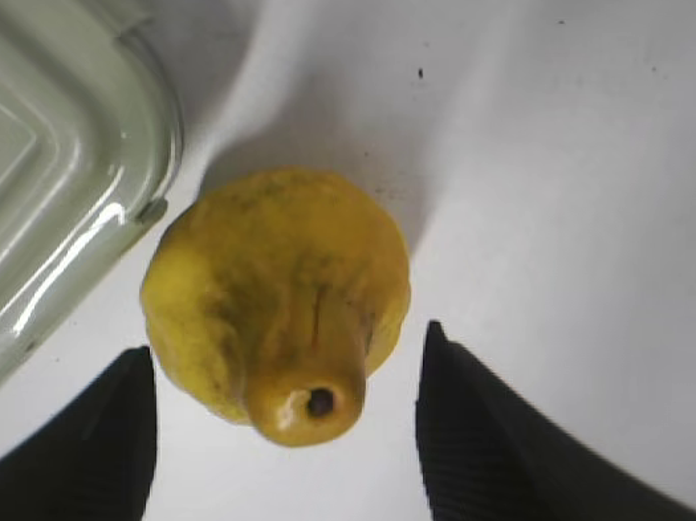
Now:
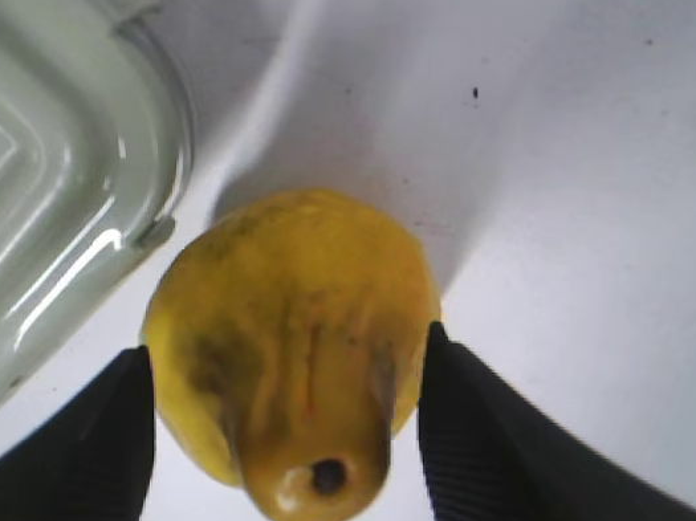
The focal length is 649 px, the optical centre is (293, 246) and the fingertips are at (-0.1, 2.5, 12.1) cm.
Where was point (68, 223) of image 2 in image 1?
[79, 202]
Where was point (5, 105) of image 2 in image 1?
[25, 103]
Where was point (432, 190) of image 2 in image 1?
[390, 160]
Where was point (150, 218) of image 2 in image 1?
[148, 196]
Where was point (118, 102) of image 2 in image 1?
[120, 98]
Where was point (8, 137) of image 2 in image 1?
[28, 130]
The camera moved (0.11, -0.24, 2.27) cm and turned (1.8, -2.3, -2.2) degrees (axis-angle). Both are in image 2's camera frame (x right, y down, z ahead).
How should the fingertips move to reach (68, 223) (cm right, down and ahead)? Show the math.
Same point in image 1: (79, 202)
Lens distortion: small
With the camera's turn undone = (79, 202) rotated by (-1.8, 2.3, 2.2) degrees = (109, 215)
Shift in x = 109 − 68 = 41 px
Pixels from centre = 109 − 293 = -184 px
Depth = (focal length × move right − pixels from centre × move ahead) ÷ shift = (649 × 0.11 − (-184) × 2.27) ÷ 41 = (71.39 − (-417.68)) ÷ 41 = 489.07 ÷ 41 = 11.9 cm
Right of the camera = (x − centre x) × depth ÷ focal length = (68 − 293) × 11.9 ÷ 649 = -4.1 cm
Down from the camera = (y − centre y) × depth ÷ focal length = (223 − 246) × 11.9 ÷ 649 = -0.4 cm
From the fingertips = (right, down, depth) − fingertips = (-4.1, -0.4, 11.9) − (-0.1, 2.5, 12.1) = (-4.0, -2.9, -0.2) cm
Between the fingers? no
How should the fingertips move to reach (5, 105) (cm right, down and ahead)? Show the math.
Same point in image 1: (25, 103)
Lens distortion: small
With the camera's turn undone = (25, 103) rotated by (-1.8, 2.3, 2.2) degrees = (62, 117)
Shift in x = 62 − 5 = 57 px
Pixels from centre = 62 − 293 = -231 px
Depth = (focal length × move right − pixels from centre × move ahead) ÷ shift = (649 × 0.11 − (-231) × 2.27) ÷ 57 = (71.39 − (-524.37)) ÷ 57 = 595.76 ÷ 57 = 10.5 cm
Right of the camera = (x − centre x) × depth ÷ focal length = (5 − 293) × 10.5 ÷ 649 = -4.7 cm
Down from the camera = (y − centre y) × depth ÷ focal length = (105 − 246) × 10.5 ÷ 649 = -2.3 cm
From the fingertips = (right, down, depth) − fingertips = (-4.7, -2.3, 10.5) − (-0.1, 2.5, 12.1) = (-4.6, -4.8, -1.6) cm
Between the fingers? no
